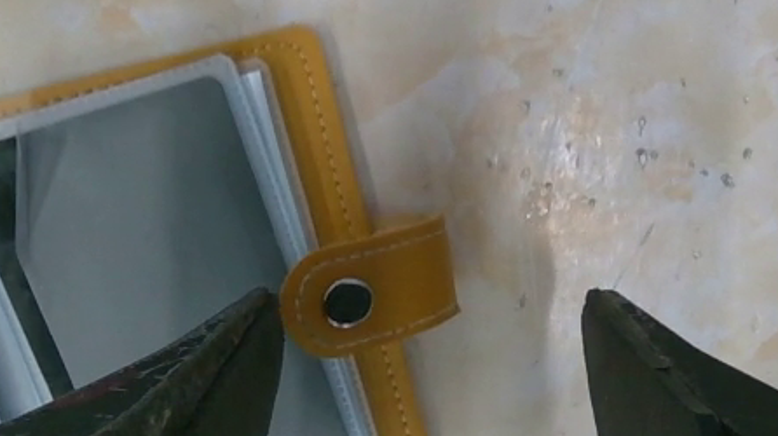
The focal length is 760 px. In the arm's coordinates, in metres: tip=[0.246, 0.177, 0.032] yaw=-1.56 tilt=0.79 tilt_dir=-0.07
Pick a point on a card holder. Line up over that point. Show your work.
Card holder: at (138, 190)
Going straight down, the gripper lands at: (435, 303)
Error right in the image: about -0.060 m
Error up in the image: about 0.021 m
Image right, in the arm's axes = (cos(yaw), sin(yaw)) = (cos(-1.56), sin(-1.56)) = (0.011, -1.000)
Image up, in the arm's axes = (-sin(yaw), cos(yaw)) = (1.000, 0.011)
Move = error right * image right + error up * image up = -0.060 * (0.011, -1.000) + 0.021 * (1.000, 0.011) = (0.020, 0.060) m
Goal = tip + move = (0.246, 0.177) + (0.020, 0.060) = (0.266, 0.237) m
Distance to move = sqrt(0.020^2 + 0.060^2) = 0.063 m
Lined up before moving (within 0.02 m)? 0.063 >= 0.02, so no
